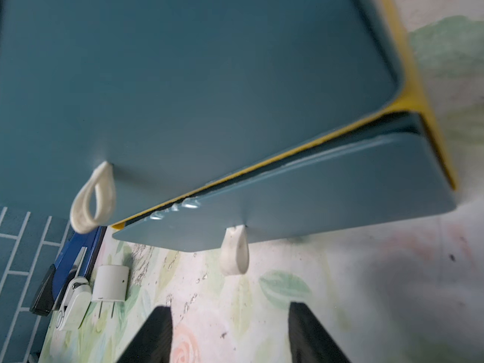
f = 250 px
**Along the direction of approach, how far does the white tab handle at x=93, y=197 lie ahead of the tips, in m?**
0.011 m

**sideways + vertical offset from gripper axis to the white tab handle at x=93, y=197
Measure in m.**
Left by 0.045 m, up by 0.040 m

